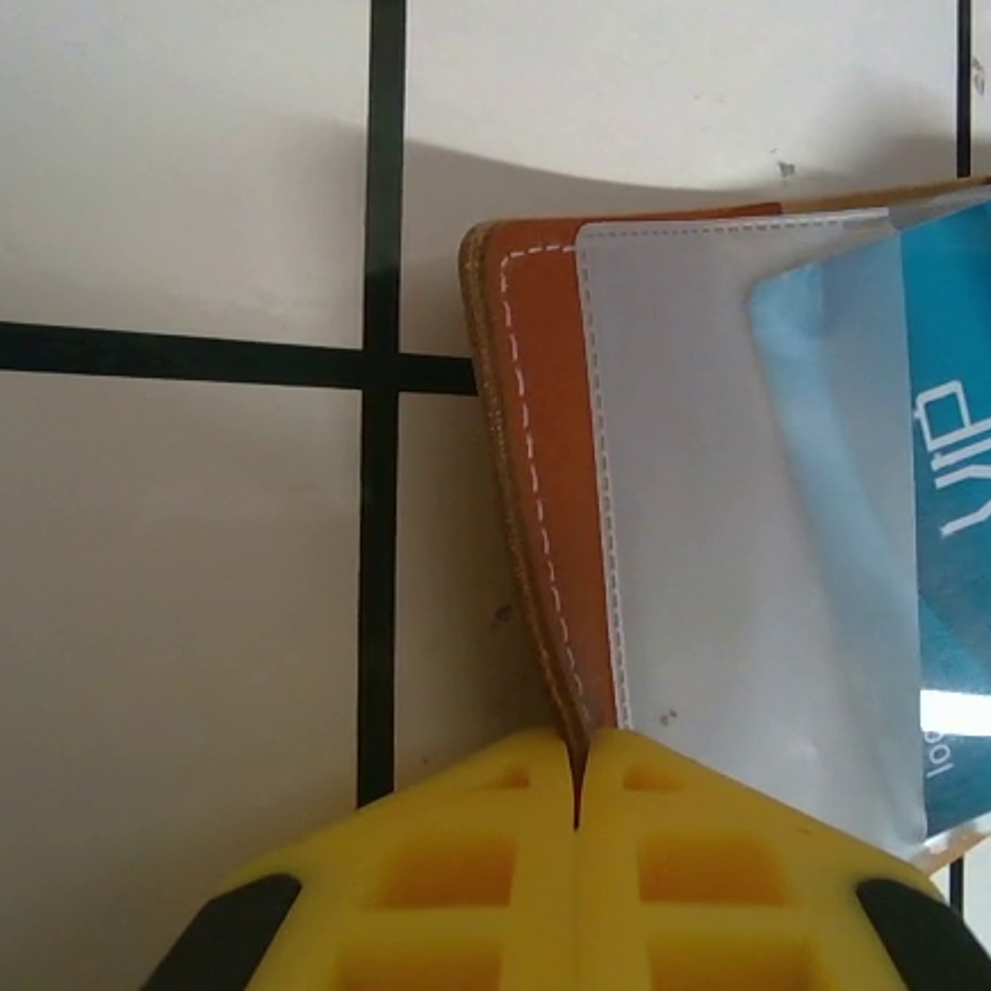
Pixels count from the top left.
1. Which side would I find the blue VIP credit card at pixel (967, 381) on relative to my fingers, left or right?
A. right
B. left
A
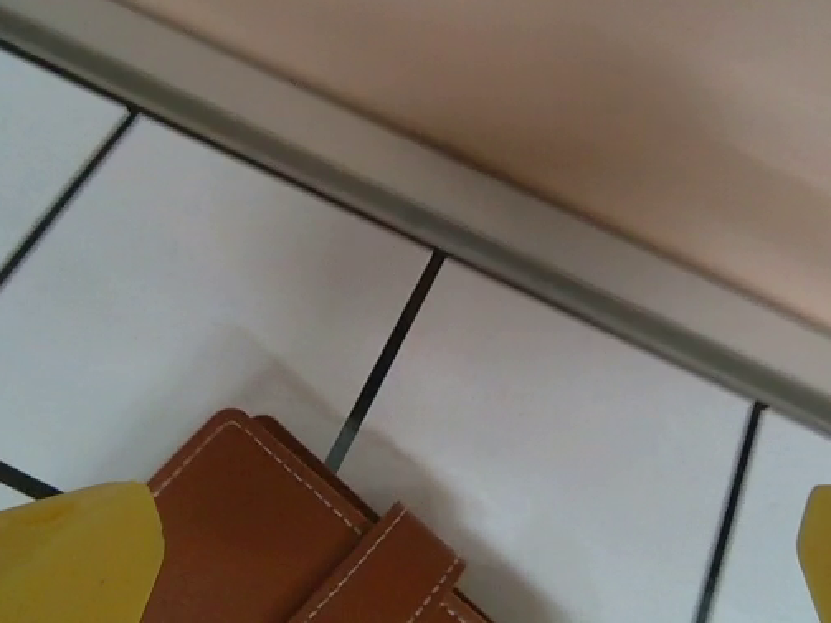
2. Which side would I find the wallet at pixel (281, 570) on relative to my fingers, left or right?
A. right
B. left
B
